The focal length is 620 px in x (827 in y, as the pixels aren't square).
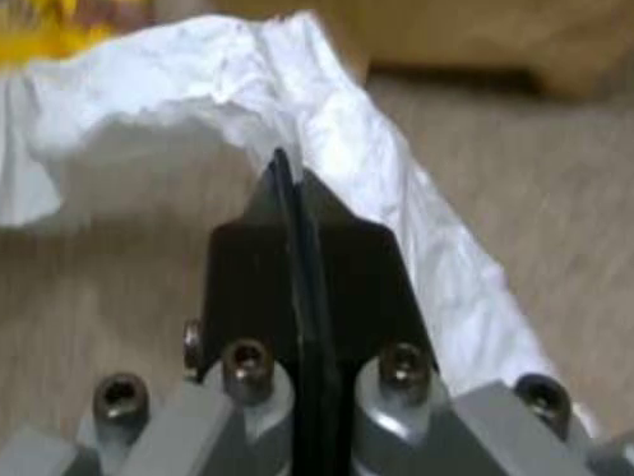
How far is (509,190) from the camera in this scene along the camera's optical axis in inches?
9.48

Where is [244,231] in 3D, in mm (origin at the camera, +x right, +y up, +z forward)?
(-15, 1, 125)

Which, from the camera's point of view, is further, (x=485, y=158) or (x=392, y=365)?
(x=485, y=158)

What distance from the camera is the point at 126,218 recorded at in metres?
0.203

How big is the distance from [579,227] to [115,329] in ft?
0.542

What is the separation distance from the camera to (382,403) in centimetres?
9.3

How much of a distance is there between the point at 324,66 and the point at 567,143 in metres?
0.132

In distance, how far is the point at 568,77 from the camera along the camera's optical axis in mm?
263

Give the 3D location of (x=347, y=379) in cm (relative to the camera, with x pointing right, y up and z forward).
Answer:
(0.4, -1.7, 10.0)

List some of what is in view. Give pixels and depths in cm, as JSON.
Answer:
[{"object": "tissue", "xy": [166, 88], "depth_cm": 16.1}]

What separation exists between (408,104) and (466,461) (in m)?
0.188

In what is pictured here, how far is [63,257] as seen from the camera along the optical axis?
0.191 meters

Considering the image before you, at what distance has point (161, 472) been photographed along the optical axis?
0.235 ft

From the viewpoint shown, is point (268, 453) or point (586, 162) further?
point (586, 162)

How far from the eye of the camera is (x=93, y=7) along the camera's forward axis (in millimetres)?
230

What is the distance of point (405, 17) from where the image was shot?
0.242m

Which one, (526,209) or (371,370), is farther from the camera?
(526,209)

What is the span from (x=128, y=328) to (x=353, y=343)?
0.335 ft
